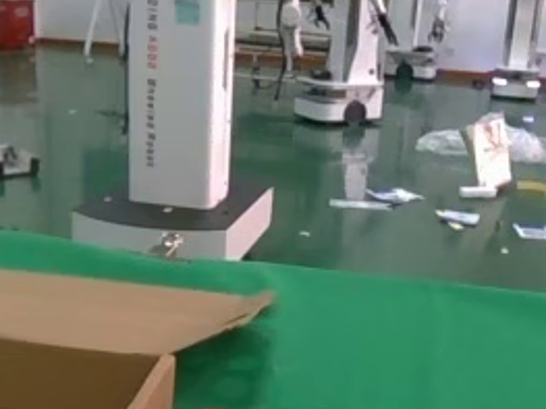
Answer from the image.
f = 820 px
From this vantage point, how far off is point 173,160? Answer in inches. 106.1 in
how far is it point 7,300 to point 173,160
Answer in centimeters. 204.9 cm
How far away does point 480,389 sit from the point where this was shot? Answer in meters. 0.574 m
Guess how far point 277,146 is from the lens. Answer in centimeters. 506.0 cm
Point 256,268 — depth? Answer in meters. 0.782 m
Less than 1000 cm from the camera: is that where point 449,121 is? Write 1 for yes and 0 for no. 1
